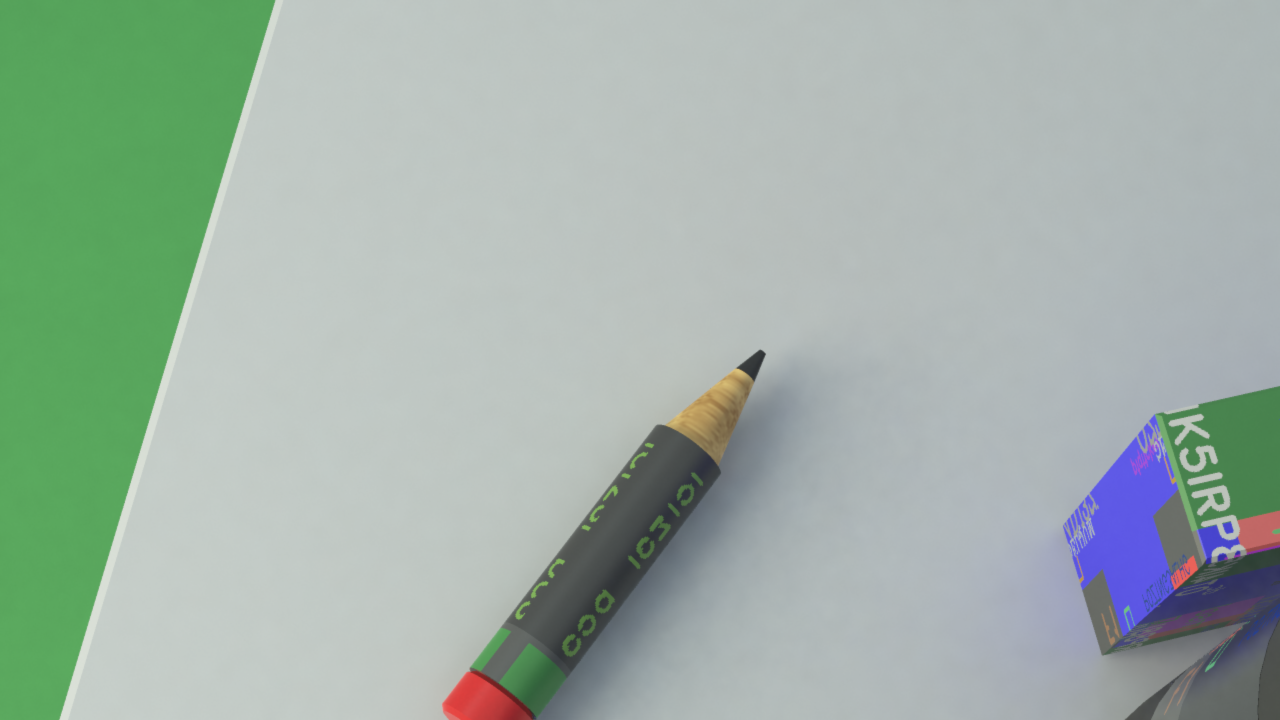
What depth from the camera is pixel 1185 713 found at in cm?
40.2

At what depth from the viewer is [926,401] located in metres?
0.49

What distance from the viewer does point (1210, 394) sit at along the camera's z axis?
0.49m

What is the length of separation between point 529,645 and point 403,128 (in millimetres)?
114

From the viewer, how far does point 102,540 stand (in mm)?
1281

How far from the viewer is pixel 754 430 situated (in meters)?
0.49

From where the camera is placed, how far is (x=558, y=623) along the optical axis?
1.500 feet

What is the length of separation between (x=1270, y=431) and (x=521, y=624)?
140mm

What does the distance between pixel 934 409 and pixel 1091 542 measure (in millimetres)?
44

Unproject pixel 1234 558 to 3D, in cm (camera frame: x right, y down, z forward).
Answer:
(9.8, 3.3, 40.5)

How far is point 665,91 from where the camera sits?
509mm

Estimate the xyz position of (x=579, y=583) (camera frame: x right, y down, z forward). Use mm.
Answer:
(-11, 42, 460)

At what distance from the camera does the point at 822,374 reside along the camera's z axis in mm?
491

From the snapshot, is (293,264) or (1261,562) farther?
(293,264)

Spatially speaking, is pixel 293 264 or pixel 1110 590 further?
pixel 293 264

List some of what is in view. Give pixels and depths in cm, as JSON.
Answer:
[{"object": "marker", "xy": [603, 559], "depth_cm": 46.1}]

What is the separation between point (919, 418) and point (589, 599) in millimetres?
78

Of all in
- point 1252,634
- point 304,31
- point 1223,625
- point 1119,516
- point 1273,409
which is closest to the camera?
point 1252,634
